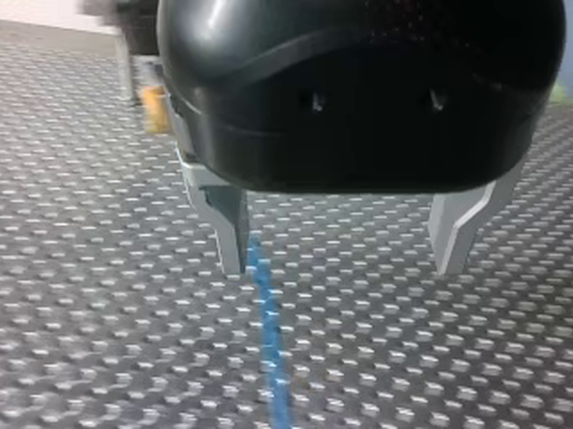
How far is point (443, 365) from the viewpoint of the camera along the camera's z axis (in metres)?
0.339

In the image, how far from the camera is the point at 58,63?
61.3cm

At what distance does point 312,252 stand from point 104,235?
154 mm

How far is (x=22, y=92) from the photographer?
555 mm

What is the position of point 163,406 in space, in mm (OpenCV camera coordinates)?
(-67, 106, 299)

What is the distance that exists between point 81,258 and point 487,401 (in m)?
0.282

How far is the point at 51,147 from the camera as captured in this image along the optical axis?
48.4 centimetres

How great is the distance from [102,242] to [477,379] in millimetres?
271

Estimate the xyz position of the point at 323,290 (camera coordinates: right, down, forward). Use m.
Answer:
(0.026, 0.054, 0.384)

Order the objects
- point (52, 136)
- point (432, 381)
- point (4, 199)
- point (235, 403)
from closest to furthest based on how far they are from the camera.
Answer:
point (235, 403) → point (432, 381) → point (4, 199) → point (52, 136)

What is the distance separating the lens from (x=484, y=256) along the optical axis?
0.430 m

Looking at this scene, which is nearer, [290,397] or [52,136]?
[290,397]

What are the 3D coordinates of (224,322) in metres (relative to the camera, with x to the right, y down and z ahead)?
(-0.040, 0.070, 0.352)

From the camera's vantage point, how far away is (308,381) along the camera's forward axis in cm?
32.0

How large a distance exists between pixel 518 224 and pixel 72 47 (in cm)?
52.6

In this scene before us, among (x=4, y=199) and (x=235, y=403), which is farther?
(x=4, y=199)

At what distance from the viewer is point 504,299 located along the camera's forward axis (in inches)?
15.46

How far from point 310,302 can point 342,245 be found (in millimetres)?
68

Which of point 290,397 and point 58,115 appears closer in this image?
point 290,397

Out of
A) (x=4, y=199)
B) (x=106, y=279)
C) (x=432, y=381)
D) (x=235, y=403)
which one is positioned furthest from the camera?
(x=4, y=199)

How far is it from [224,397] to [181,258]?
0.118 meters

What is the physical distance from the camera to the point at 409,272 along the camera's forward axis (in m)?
0.410

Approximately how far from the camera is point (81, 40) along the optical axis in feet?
2.189
